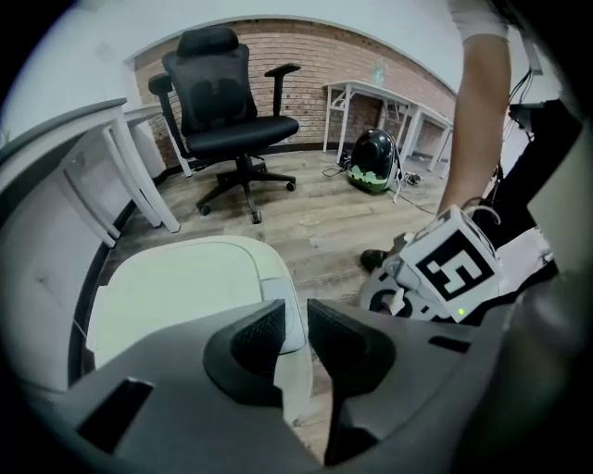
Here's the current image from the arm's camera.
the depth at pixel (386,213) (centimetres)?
81
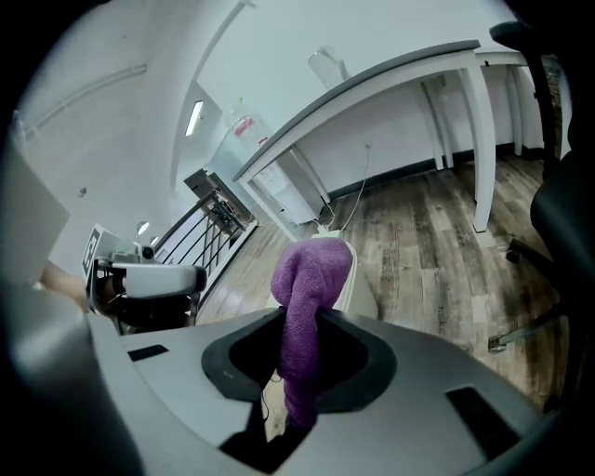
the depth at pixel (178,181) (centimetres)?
353
